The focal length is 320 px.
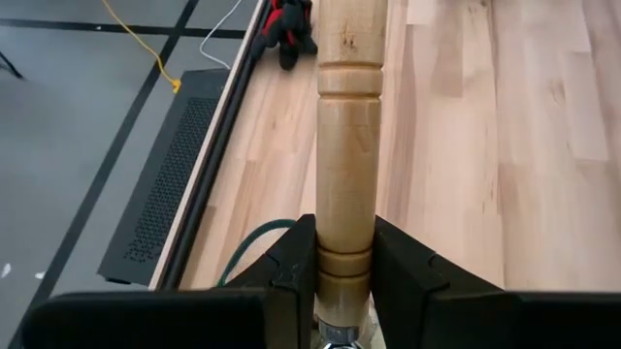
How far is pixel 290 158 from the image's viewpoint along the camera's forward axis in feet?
1.504

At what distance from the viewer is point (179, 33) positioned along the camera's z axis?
74.60 inches

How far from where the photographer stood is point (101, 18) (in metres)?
2.039

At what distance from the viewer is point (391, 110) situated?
1.551 feet

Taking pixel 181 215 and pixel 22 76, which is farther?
pixel 22 76

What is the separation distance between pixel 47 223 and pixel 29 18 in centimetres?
161.4

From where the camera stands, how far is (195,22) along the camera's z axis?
1.924 metres

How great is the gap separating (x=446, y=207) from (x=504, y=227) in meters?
0.069

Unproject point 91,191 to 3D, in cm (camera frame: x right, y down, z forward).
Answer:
(-105.6, 6.7, 148.3)

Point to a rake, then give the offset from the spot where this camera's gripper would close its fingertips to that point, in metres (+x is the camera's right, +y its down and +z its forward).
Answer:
[348, 145], offset (-0.001, -0.027, -0.028)

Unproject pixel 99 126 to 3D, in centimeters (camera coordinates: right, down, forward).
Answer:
(-113.4, -27.0, 165.1)

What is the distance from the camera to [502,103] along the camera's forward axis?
1.493ft

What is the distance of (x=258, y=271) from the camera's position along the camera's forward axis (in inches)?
2.62

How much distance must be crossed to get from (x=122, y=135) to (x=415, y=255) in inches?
72.76

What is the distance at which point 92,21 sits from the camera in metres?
2.034

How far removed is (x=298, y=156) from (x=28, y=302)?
152.3cm

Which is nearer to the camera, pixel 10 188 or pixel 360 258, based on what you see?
pixel 360 258

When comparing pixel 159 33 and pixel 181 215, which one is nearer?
pixel 181 215
